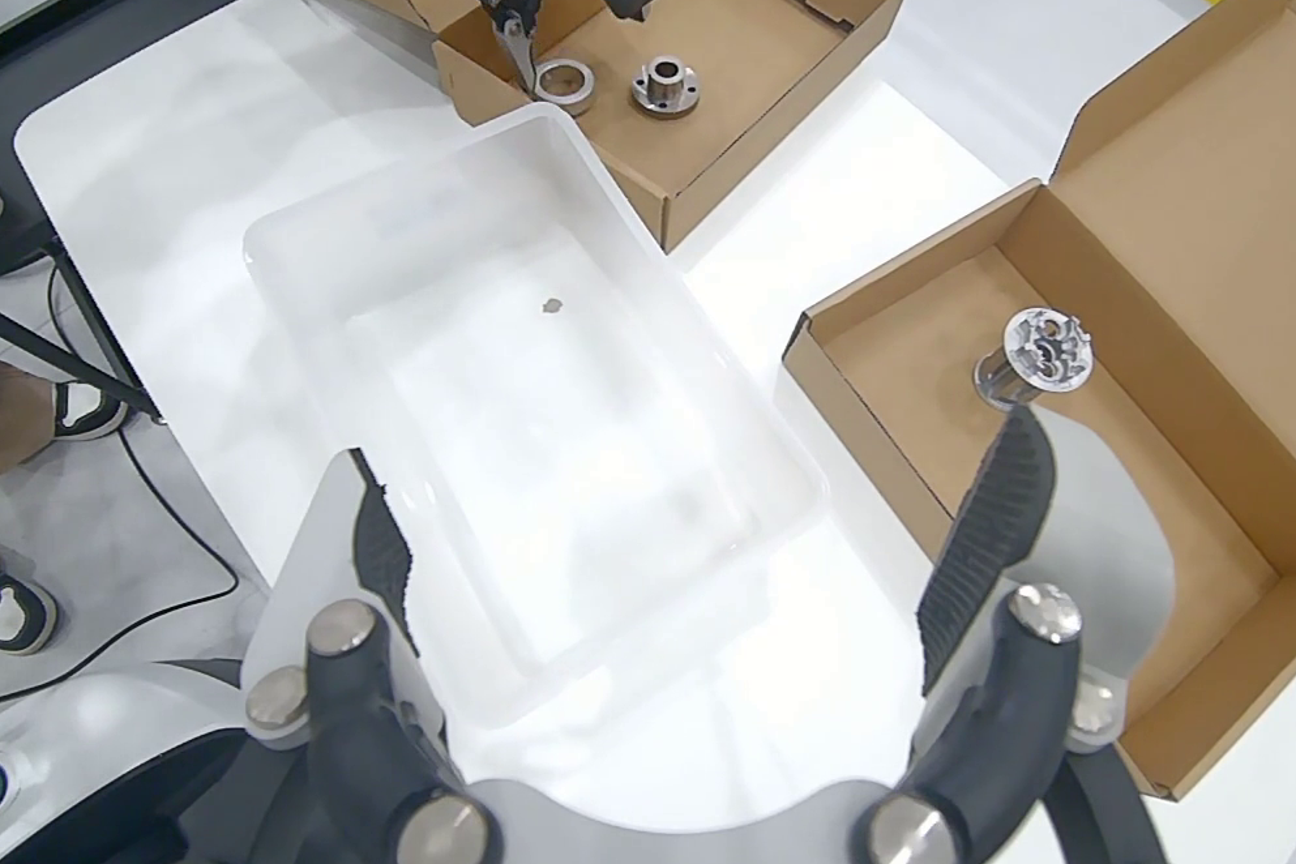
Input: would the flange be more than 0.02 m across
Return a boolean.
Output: True
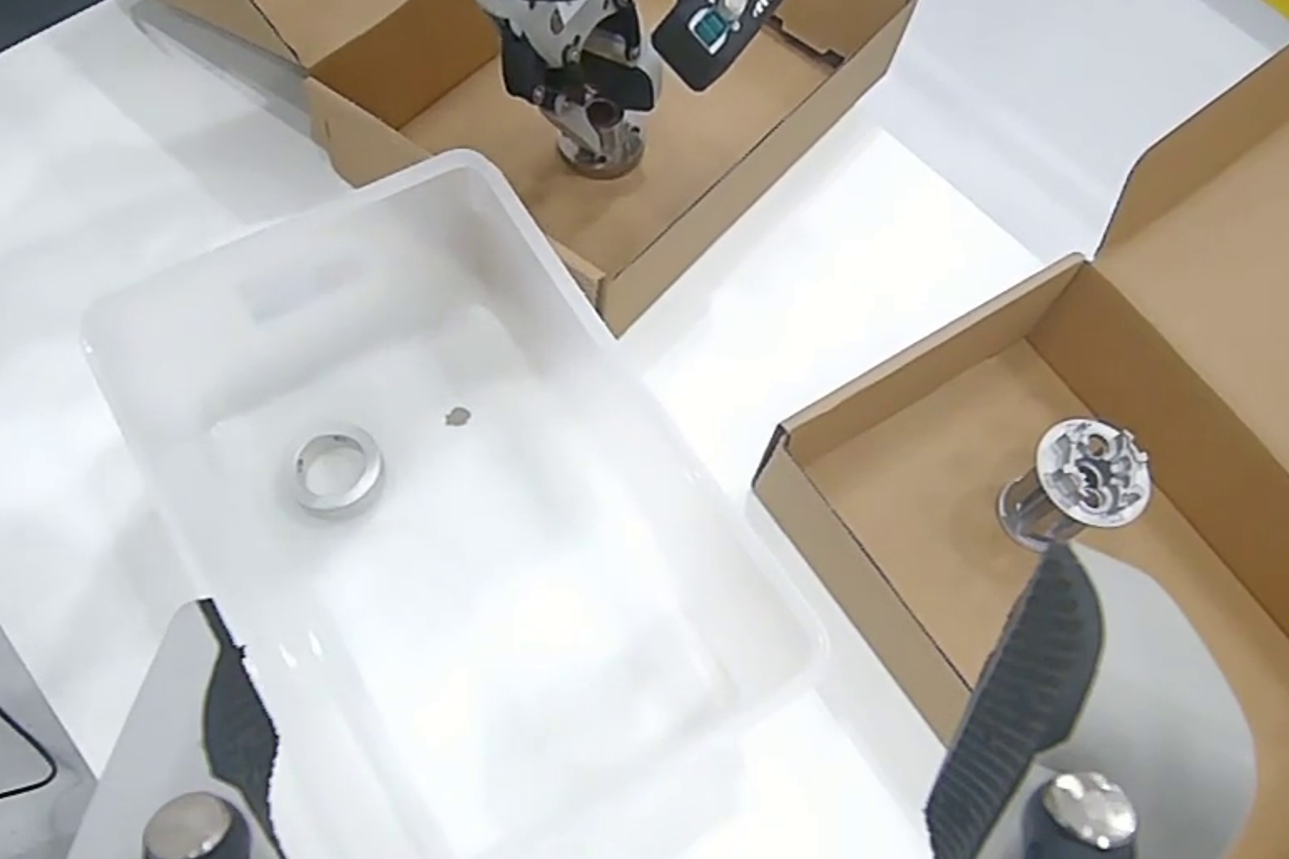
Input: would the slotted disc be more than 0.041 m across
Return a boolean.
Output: True
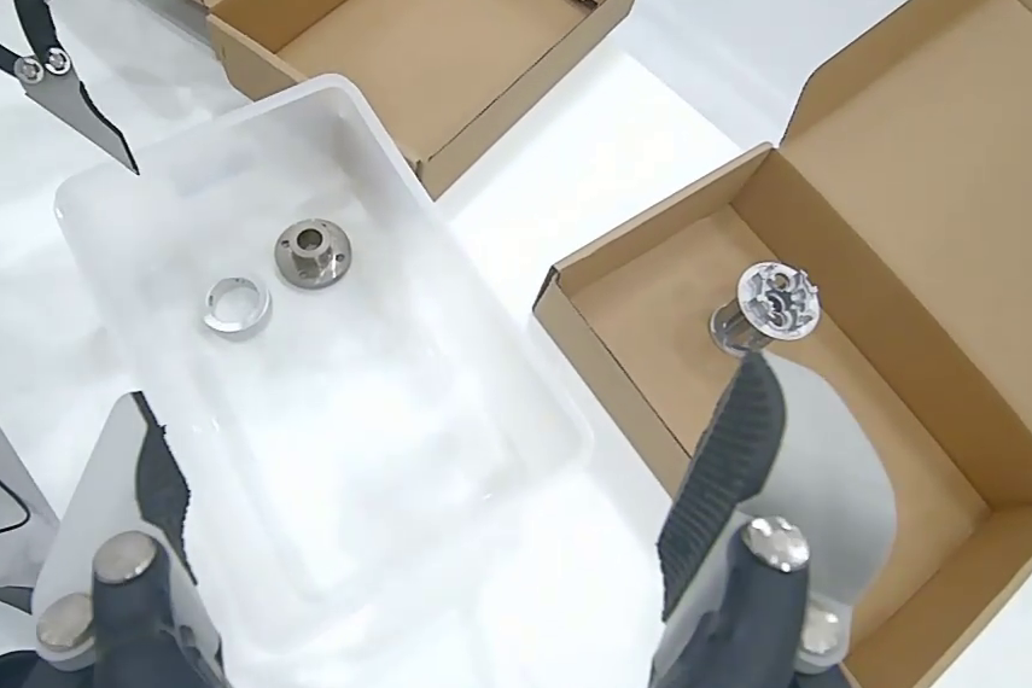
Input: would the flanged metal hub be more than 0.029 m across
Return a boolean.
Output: True
